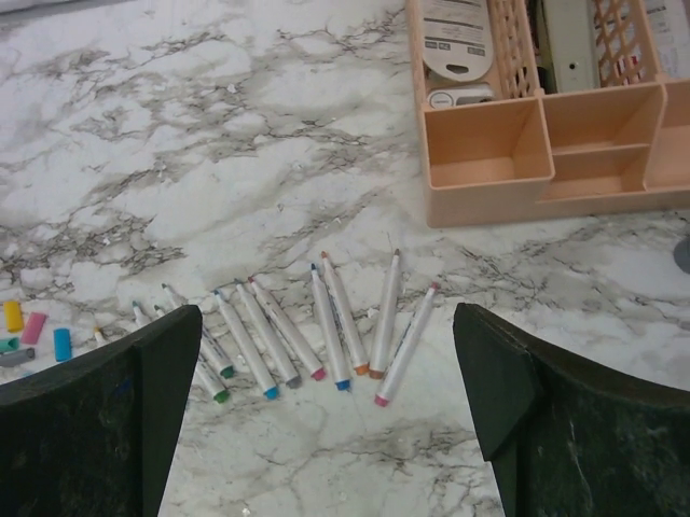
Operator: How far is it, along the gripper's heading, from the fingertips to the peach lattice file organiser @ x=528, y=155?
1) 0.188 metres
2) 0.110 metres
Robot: 1)
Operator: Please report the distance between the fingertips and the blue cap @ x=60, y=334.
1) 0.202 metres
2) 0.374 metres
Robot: 2)
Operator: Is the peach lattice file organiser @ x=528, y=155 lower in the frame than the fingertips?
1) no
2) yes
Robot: 1)
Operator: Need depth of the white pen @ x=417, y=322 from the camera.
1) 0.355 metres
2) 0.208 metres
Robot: 1)
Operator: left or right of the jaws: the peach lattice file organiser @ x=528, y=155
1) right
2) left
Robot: 1)
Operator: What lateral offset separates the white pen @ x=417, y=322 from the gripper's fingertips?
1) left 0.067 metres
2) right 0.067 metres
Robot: 2)
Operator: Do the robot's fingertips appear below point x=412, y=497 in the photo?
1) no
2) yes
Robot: 1)
